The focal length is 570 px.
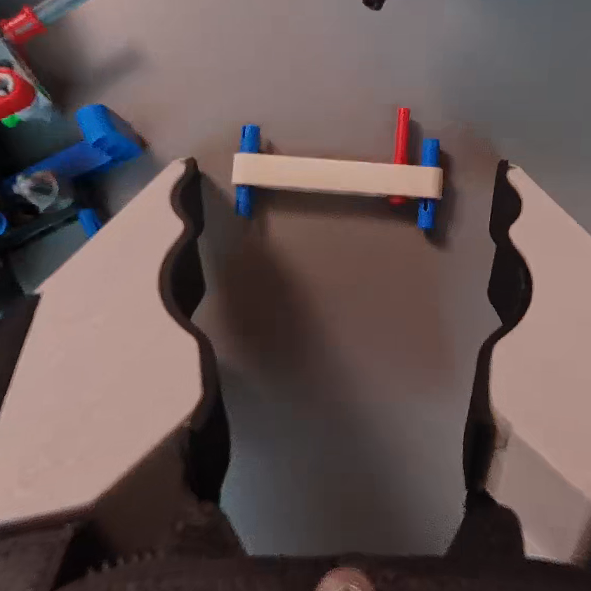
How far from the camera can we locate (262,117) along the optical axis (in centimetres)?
15.1

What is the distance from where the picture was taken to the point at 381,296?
152mm

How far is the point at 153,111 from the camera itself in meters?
0.153

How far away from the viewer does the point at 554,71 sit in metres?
0.145

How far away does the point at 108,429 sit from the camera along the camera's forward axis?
0.075 meters

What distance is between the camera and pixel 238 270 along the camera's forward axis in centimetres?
15.4

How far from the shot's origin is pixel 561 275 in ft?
0.298

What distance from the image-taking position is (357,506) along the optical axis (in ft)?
0.508

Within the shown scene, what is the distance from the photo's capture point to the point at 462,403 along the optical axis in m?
0.152
